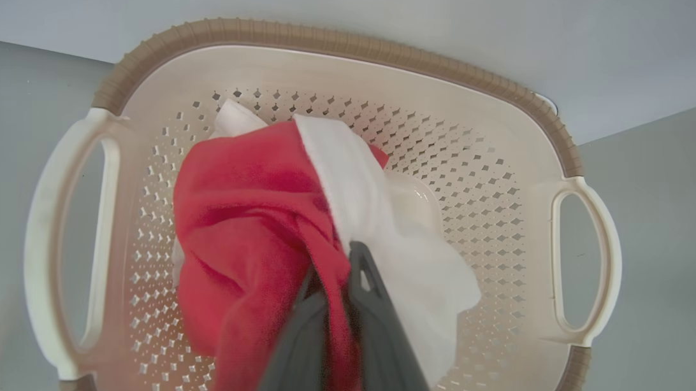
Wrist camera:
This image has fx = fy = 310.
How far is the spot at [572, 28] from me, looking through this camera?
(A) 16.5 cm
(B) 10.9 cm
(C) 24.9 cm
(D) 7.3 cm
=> (A) 16.5 cm
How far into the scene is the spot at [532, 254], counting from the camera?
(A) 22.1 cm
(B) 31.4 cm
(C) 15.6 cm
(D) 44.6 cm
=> (A) 22.1 cm
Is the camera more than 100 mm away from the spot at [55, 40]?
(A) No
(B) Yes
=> (B) Yes
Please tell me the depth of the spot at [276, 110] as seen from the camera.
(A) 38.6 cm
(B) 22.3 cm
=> (B) 22.3 cm
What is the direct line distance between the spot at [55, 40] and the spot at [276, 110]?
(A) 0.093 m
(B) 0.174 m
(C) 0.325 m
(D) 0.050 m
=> (B) 0.174 m
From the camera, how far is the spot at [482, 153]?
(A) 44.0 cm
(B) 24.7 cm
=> (B) 24.7 cm
